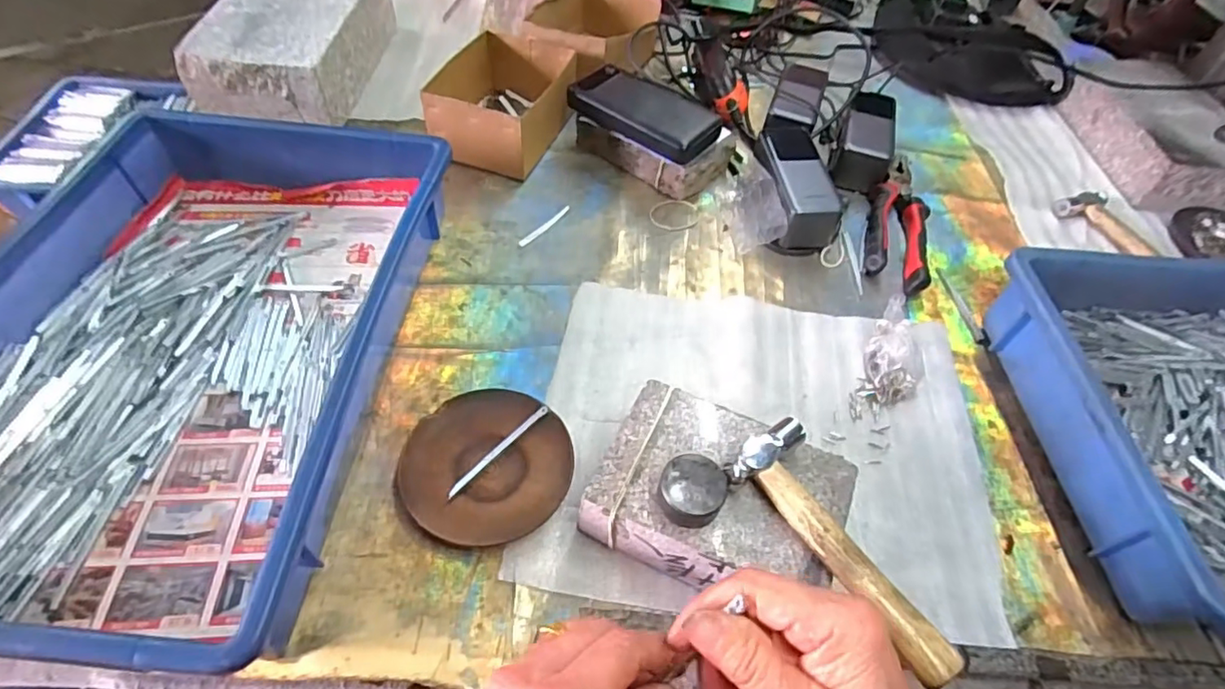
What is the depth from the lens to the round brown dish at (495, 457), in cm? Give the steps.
Edge pixels: (395, 469), (574, 469)
Actual span across the view ≈ 12.5 cm
Span in the image = 574 - 395 = 179 px
Focal length ≈ 590 px
Distance = focal length * actual span / span in the image = 590 * 12.5 / 179 = 41.2 cm
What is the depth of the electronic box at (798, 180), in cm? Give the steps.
Edge pixels: (787, 125), (813, 250)
Actual span across the view ≈ 13.1 cm
Span in the image = sqrt((813 - 787)^2 + (250 - 125)^2) = 128 px
Distance = focal length * actual span / span in the image = 590 * 13.1 / 128 = 60.4 cm
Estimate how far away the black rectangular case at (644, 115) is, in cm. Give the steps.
Edge pixels: (578, 80), (710, 145)
Actual span across the view ≈ 15.5 cm
Span in the image = sqrt((710 - 578)^2 + (145 - 80)^2) = 147 px
Distance = focal length * actual span / span in the image = 590 * 15.5 / 147 = 62.2 cm
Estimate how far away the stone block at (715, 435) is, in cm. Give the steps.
Edge pixels: (592, 477), (829, 579)
Actual span across the view ≈ 16.9 cm
Span in the image = sqrt((829 - 592)^2 + (579 - 477)^2) = 258 px
Distance = focal length * actual span / span in the image = 590 * 16.9 / 258 = 38.6 cm
